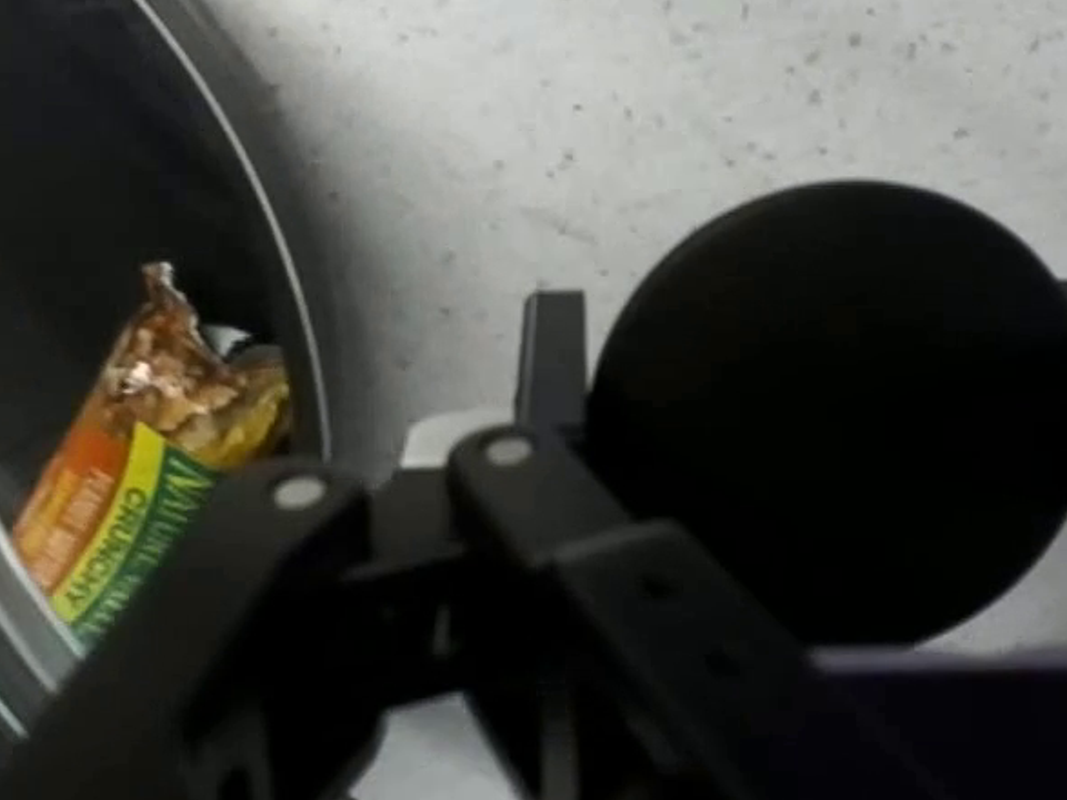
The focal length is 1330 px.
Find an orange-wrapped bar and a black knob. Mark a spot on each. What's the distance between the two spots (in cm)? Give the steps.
Orange-wrapped bar: pixel (146, 460), depth ≈ 29.8 cm
Black knob: pixel (838, 442), depth ≈ 14.8 cm
Difference across the image ≈ 12.9 cm
Depth difference = 29.8 - 14.8 = 15.0 cm
Distance = √(difference across the image² + depth difference²) = √(12.9² + 15.0²) = 19.8 cm
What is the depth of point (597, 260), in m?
0.307
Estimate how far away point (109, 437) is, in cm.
29.8
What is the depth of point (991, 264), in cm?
14.9
